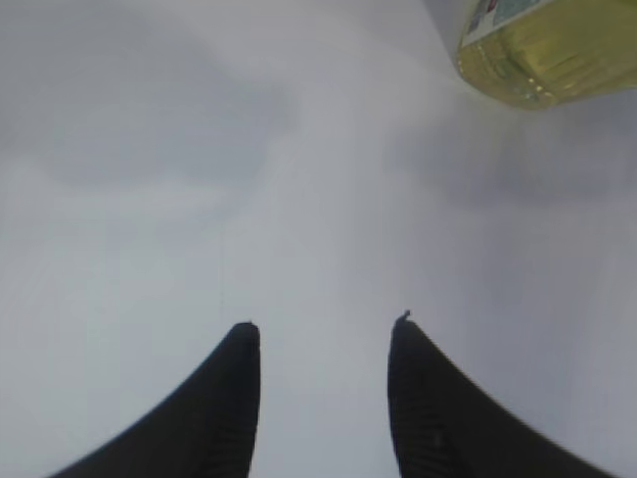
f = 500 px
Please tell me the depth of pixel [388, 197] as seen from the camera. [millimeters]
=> 269 mm.
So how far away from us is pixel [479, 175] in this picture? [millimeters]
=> 273 mm.
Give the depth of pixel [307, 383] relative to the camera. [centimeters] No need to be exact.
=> 28 cm.
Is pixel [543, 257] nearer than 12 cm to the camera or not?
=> No.
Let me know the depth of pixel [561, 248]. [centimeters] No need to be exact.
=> 28 cm.
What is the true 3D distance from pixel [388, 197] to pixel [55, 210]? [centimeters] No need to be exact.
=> 17 cm.
